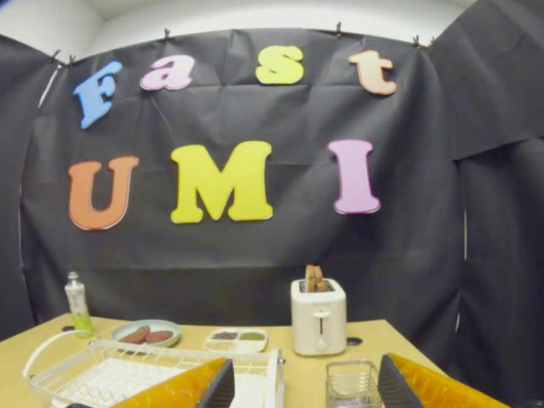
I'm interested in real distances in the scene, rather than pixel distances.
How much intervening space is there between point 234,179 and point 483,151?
2.840 ft

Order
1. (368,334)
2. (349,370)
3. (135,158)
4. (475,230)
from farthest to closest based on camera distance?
(135,158), (475,230), (368,334), (349,370)

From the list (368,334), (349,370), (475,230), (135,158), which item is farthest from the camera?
(135,158)

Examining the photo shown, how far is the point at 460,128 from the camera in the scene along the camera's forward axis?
2.929ft

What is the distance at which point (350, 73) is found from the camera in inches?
41.16

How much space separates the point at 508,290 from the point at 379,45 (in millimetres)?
1267

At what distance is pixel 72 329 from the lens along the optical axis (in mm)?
628

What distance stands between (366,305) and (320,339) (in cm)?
41.4

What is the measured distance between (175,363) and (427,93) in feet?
4.45

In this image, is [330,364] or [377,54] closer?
[330,364]

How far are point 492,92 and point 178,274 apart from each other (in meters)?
1.29

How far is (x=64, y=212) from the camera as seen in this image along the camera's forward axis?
878 mm

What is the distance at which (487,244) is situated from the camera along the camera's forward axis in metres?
0.75

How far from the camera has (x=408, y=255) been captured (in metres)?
0.91

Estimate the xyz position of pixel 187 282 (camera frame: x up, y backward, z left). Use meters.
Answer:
(-0.286, -0.893, 0.288)

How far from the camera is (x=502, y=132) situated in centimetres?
67.6

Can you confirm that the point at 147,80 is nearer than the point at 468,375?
No

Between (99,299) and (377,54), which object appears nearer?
(99,299)

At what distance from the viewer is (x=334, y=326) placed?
0.55 meters

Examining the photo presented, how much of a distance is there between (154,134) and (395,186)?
2.938 feet

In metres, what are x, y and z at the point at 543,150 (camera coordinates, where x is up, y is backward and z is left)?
(0.223, -0.513, -0.729)

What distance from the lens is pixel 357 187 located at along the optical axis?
3.124 ft

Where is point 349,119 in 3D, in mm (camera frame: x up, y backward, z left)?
(374, -1012, -277)
